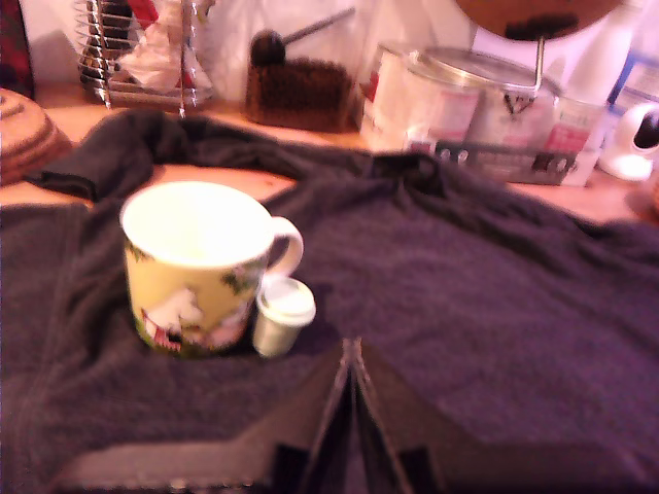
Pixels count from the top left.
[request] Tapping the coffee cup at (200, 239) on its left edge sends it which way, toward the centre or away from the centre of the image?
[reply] Toward the centre
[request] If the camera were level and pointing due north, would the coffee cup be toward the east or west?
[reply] West
